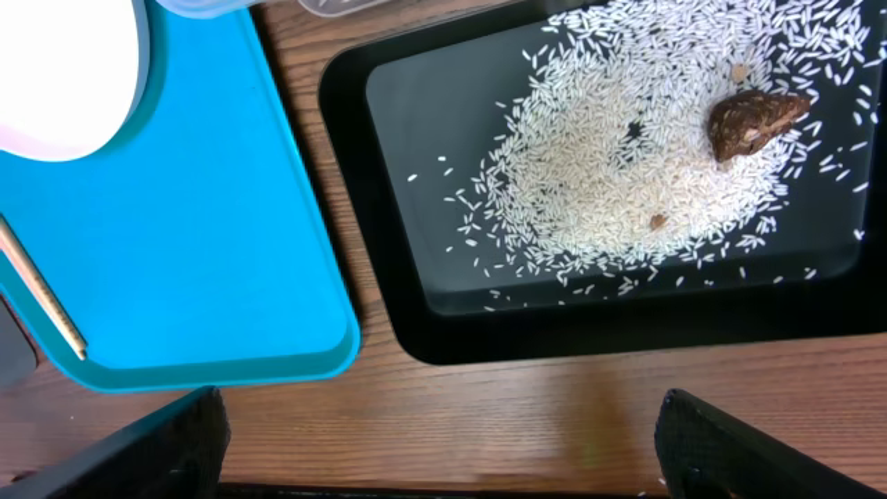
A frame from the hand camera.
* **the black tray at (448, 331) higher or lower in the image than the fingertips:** higher
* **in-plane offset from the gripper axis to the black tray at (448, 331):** 5 mm to the right, then 107 mm down
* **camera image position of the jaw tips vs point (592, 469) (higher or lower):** higher
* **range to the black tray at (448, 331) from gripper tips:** 211 mm
